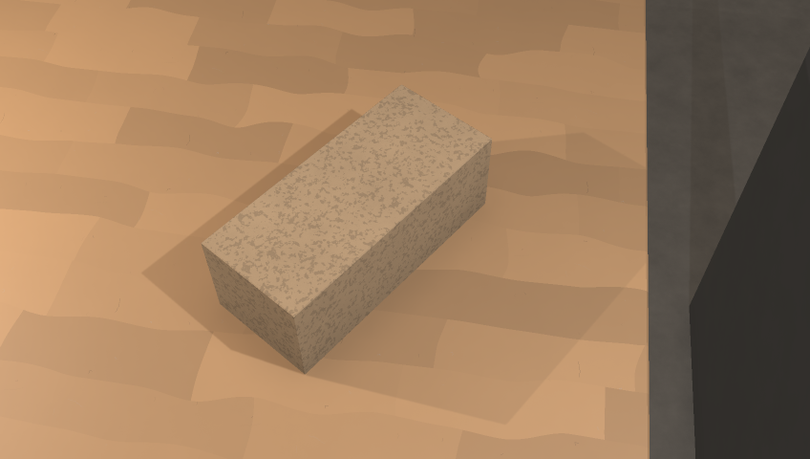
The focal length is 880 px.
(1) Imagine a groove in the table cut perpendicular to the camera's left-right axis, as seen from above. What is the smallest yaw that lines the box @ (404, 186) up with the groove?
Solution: 41°
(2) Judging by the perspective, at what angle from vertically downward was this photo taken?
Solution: 38°
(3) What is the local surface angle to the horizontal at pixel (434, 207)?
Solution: 90°
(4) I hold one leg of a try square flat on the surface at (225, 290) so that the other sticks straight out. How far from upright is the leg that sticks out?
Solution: 90°
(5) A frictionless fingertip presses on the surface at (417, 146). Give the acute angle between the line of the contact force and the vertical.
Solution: 0°
